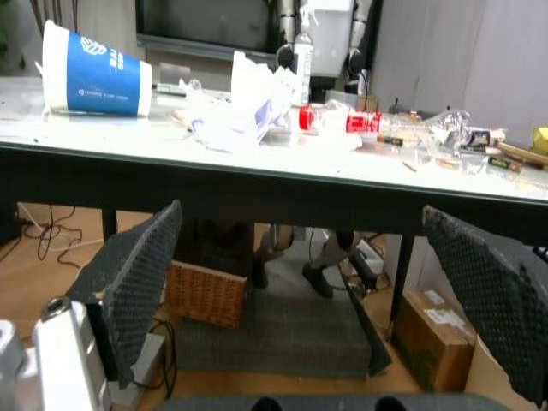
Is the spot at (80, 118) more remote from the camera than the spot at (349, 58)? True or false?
false

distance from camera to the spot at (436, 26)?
153.3 cm

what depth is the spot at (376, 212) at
28.9 cm

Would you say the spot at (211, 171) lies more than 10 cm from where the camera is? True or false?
true

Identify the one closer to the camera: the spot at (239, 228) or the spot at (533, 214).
the spot at (533, 214)

